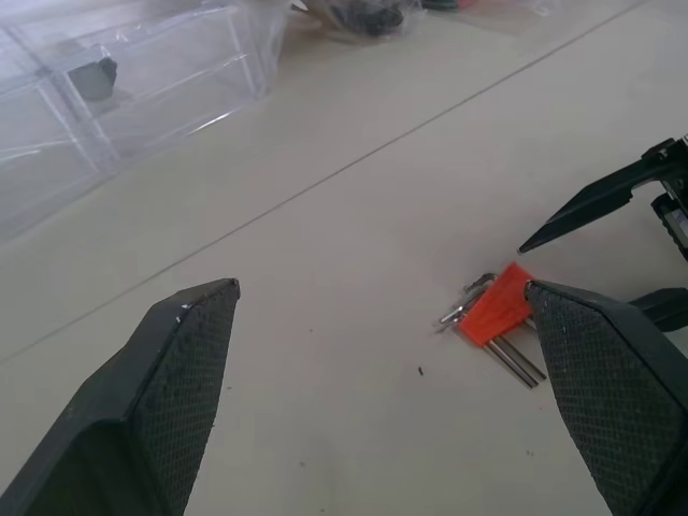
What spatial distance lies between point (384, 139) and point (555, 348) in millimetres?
257

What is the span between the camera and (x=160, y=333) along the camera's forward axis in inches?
2.67

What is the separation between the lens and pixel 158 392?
0.202 ft

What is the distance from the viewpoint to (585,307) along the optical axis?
0.256 ft

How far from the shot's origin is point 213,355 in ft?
0.272

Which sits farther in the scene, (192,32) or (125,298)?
(192,32)

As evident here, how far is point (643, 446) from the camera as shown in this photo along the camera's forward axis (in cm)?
6.3

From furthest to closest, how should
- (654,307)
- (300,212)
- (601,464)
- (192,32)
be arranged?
(192,32) > (300,212) > (654,307) > (601,464)

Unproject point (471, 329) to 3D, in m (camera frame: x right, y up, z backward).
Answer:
(0.060, -0.034, -0.204)

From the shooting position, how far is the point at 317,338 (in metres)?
0.211

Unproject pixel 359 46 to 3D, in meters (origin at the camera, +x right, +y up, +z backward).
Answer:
(0.014, 0.218, -0.434)

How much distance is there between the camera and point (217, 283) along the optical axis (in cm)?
9.4

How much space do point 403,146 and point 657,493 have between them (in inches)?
10.89

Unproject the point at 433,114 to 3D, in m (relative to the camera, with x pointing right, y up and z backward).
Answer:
(0.069, 0.115, -0.335)

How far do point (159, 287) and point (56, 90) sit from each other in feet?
0.559

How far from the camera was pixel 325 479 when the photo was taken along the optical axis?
0.516 feet

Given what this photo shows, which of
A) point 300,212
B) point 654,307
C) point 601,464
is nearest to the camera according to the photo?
point 601,464

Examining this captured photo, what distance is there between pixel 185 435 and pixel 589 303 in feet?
0.245

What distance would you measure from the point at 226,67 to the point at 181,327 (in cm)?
35.2

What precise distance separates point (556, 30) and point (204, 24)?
326 millimetres

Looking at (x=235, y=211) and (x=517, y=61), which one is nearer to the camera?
(x=235, y=211)

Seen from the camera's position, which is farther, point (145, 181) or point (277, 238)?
point (145, 181)

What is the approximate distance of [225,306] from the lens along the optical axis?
0.093 meters
